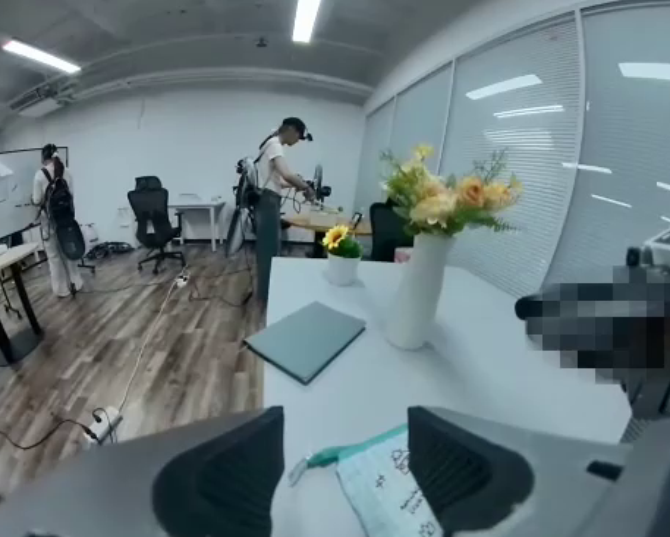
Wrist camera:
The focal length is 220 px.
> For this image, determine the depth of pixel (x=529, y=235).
90.2 centimeters.
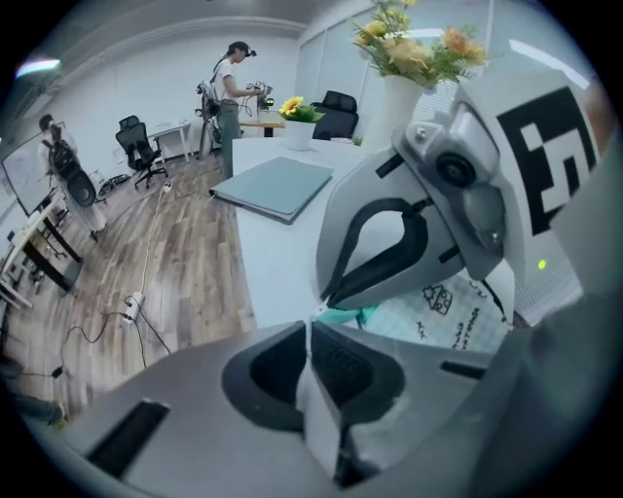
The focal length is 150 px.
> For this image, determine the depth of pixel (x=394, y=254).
11.0 centimeters.
